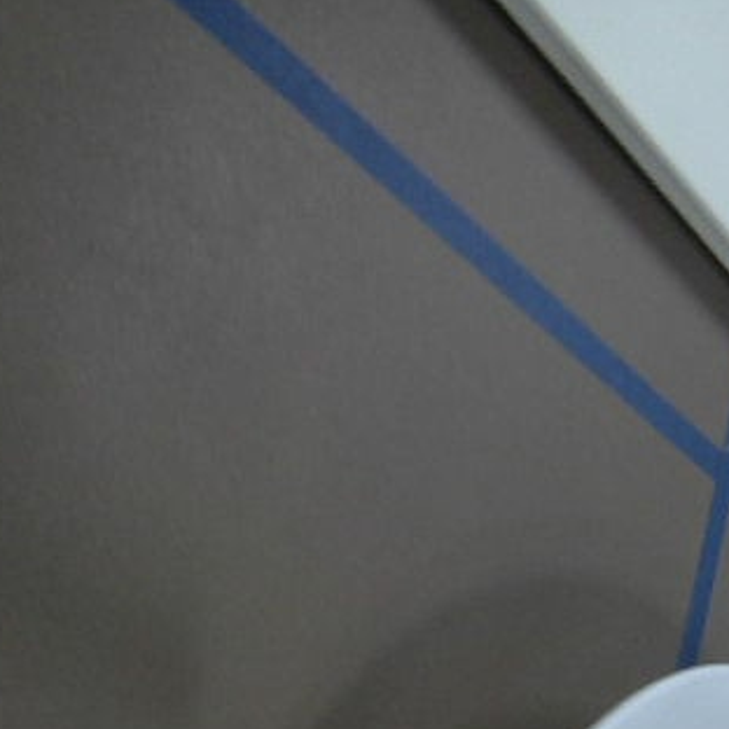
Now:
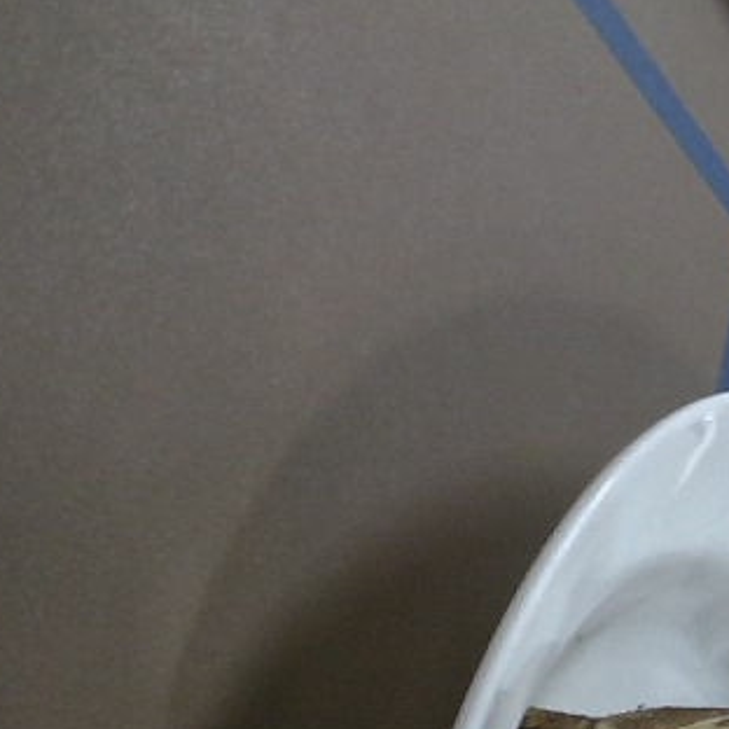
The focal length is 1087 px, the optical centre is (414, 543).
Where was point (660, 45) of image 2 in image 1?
[626, 341]
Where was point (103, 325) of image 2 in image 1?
[149, 694]
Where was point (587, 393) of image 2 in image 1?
[560, 653]
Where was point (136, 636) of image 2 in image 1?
out of view
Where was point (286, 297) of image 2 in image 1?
[294, 637]
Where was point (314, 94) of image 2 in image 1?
[317, 472]
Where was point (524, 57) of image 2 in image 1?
[499, 389]
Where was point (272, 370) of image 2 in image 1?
[282, 697]
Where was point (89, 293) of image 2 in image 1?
[139, 672]
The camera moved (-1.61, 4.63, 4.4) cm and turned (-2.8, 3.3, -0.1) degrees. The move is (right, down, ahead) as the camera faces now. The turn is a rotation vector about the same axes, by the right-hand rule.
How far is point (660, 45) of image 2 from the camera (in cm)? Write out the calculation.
Same point in image 1: (626, 341)
Lens distortion: small
With the camera's turn undone = (626, 341) rotated by (2.8, -3.3, 0.1) degrees = (564, 288)
Shift in y = 288 - 45 = 243 px
Pixels from centre = 288 - 543 = -255 px
Depth = (focal length * move down - pixels from centre * move ahead) / shift = (1087 * 4.63 - (-255) * 4.4) / 243 = (5032.81 - (-1122)) / 243 = 6154.81 / 243 = 25.3 cm
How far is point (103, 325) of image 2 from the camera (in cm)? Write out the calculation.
Same point in image 1: (149, 694)
Lens distortion: small
With the camera's turn undone = (149, 694) rotated by (2.8, -3.3, 0.1) degrees = (83, 642)
Shift in y = 642 - 325 = 317 px
Pixels from centre = 642 - 543 = 99 px
Depth = (focal length * move down - pixels from centre * move ahead) / shift = (1087 * 4.63 - 99 * 4.4) / 317 = (5032.81 - 435.6) / 317 = 4597.21 / 317 = 14.5 cm
